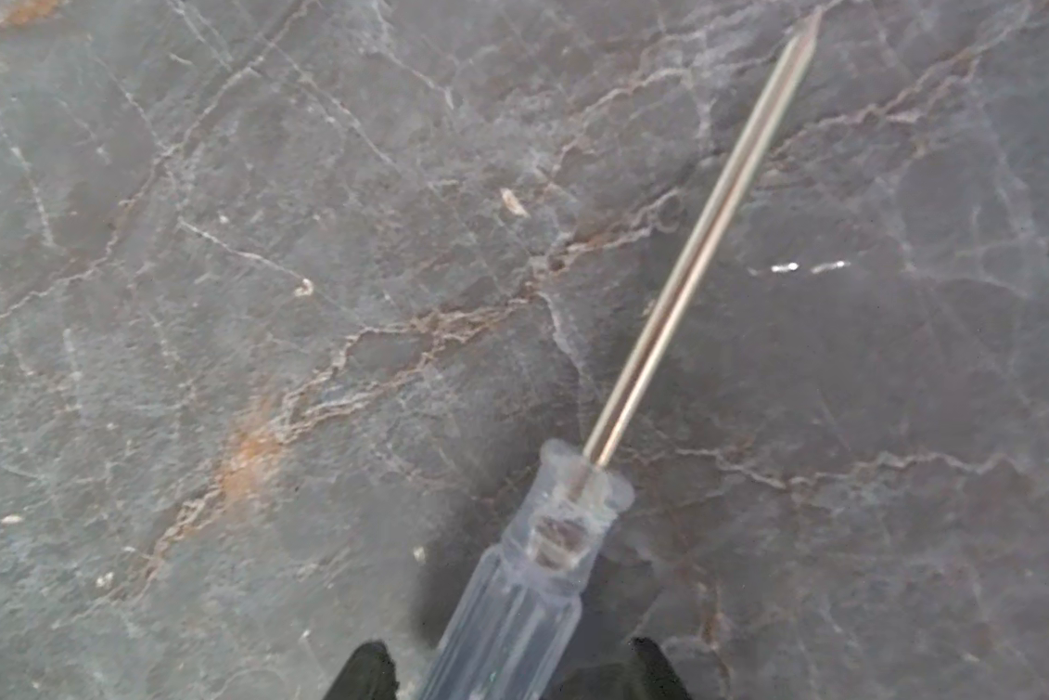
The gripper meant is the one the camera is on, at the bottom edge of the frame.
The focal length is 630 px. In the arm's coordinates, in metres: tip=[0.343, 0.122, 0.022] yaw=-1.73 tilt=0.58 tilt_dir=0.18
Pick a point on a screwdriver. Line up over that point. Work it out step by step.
Screwdriver: pixel (504, 642)
Where the gripper would land: (509, 675)
Gap right in the image ≈ -0.001 m
Gap up in the image ≈ 0.005 m
Image right, in the arm's axes = (cos(yaw), sin(yaw)) = (cos(-1.73), sin(-1.73)) = (-0.159, -0.987)
Image up, in the arm's axes = (-sin(yaw), cos(yaw)) = (0.987, -0.159)
Move = gap right · image right + gap up · image up = -0.001 · (-0.159, -0.987) + 0.005 · (0.987, -0.159) = (0.005, 0.000) m
Goal = tip + move = (0.343, 0.122) + (0.005, 0.000) = (0.348, 0.122) m
Distance to move = √(0.005² + 0.000²) = 0.005 m
Lined up before the move (within 0.02 m)? 0.005 < 0.02, so yes
